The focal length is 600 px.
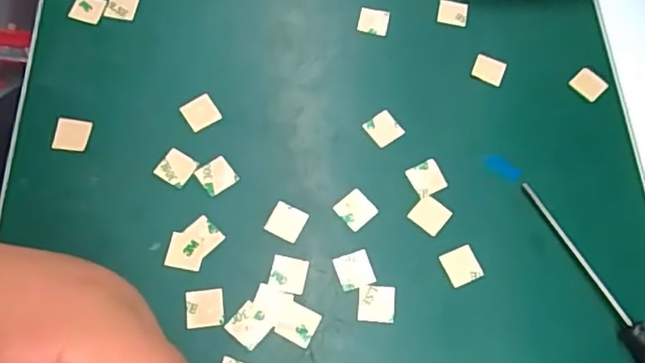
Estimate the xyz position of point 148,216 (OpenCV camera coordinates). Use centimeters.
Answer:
(-7.8, 1.6, 26.6)

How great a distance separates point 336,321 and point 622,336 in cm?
12.4

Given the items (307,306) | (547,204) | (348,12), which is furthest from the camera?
(348,12)

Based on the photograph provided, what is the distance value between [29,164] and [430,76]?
7.83 inches

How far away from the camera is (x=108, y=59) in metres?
0.300

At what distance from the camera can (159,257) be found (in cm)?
25.9

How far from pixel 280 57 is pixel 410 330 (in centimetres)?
14.9

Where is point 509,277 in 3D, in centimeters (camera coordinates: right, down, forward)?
(8.4, 4.3, 26.6)

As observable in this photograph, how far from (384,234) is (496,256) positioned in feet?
0.168

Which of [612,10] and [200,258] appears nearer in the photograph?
[200,258]

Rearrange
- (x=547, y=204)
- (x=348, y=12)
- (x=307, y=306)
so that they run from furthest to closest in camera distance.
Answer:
1. (x=348, y=12)
2. (x=547, y=204)
3. (x=307, y=306)

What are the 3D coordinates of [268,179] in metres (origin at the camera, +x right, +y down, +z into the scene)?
(-0.025, -0.001, 0.277)

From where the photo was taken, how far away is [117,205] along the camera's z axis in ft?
0.876

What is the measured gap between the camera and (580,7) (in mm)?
330

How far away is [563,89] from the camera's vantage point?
308mm

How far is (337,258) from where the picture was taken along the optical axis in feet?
0.861

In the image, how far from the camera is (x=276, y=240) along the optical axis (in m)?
0.265

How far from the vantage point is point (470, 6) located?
326 millimetres

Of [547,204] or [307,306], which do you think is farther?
[547,204]

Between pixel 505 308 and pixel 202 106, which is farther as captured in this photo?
pixel 202 106

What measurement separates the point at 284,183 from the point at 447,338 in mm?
100

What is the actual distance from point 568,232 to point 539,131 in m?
0.054

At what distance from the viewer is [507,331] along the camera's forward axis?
0.256 metres
